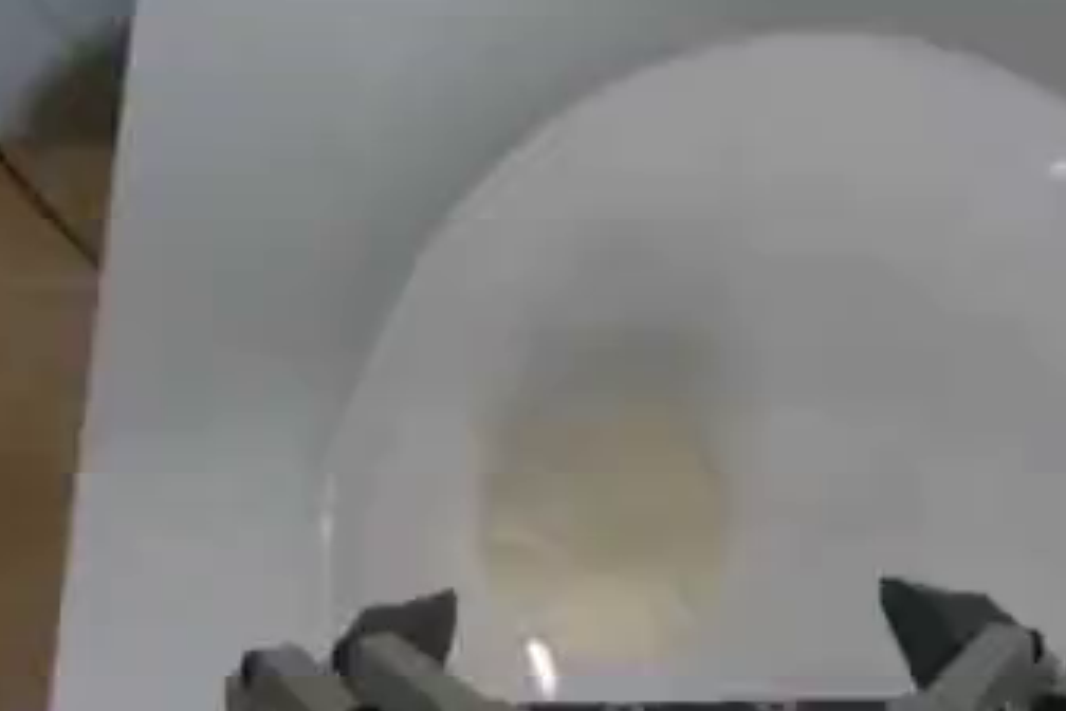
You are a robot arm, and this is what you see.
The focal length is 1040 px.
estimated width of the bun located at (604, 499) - 7.6 cm
